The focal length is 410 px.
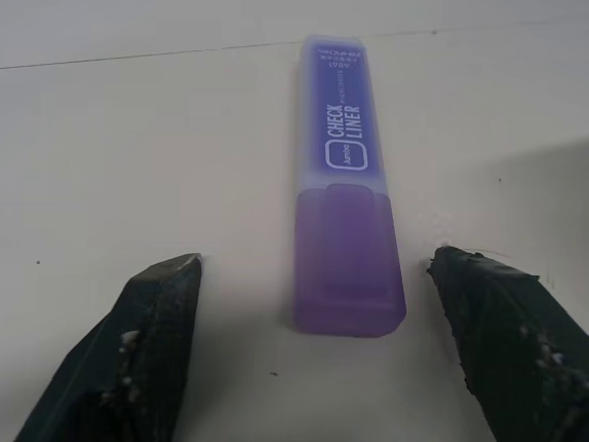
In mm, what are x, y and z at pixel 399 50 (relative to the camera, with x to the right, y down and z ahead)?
(46, -75, 179)

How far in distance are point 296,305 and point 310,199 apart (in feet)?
0.093

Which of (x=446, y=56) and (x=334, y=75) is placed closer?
(x=334, y=75)

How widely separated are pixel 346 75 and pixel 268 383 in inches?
3.98

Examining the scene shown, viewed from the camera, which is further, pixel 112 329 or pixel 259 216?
pixel 259 216

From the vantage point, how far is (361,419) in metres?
0.087

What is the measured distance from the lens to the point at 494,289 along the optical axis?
0.074m

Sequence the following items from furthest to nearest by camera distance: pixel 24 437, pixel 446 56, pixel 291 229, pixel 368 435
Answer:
1. pixel 446 56
2. pixel 291 229
3. pixel 368 435
4. pixel 24 437

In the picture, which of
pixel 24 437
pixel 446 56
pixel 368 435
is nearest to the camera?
pixel 24 437

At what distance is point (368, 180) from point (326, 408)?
0.058 meters

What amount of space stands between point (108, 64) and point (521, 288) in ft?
0.525

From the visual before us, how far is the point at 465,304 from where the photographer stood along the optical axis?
8.4 centimetres

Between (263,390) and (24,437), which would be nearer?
(24,437)

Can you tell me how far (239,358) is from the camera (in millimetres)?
92

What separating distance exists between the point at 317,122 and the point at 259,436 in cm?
8.5

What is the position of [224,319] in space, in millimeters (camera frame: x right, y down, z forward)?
(-17, 24, 97)

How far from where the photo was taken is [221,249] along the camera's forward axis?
108 mm

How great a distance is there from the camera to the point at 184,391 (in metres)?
0.085

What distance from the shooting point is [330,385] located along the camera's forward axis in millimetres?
91

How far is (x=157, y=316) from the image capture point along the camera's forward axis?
0.070m

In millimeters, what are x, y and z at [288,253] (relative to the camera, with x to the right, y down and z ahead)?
(-2, 9, 110)

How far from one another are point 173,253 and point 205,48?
0.101 m

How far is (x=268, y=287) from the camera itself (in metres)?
0.104
